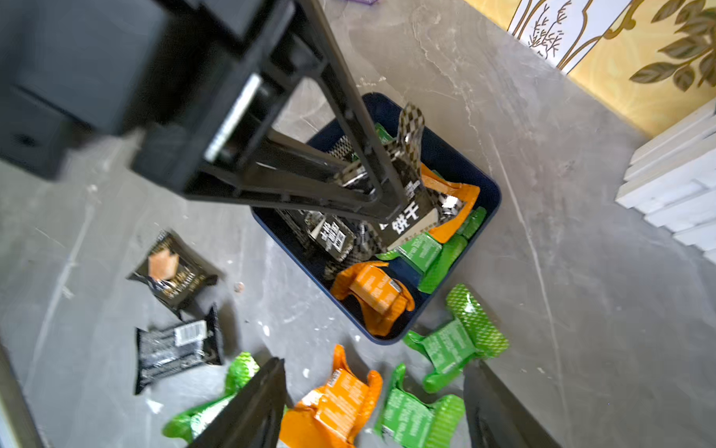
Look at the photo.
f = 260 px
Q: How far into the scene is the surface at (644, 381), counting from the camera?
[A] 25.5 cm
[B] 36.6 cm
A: [A]
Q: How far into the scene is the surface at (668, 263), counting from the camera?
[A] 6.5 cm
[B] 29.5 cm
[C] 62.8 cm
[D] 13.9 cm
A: [B]
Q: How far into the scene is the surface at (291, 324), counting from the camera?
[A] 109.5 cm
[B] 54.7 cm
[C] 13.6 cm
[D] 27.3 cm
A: [D]
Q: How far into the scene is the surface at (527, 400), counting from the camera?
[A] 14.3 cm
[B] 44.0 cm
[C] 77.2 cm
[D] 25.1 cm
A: [D]
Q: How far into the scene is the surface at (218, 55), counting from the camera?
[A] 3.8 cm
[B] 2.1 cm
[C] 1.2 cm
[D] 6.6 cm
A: [D]
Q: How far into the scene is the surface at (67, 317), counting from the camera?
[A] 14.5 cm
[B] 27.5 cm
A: [B]
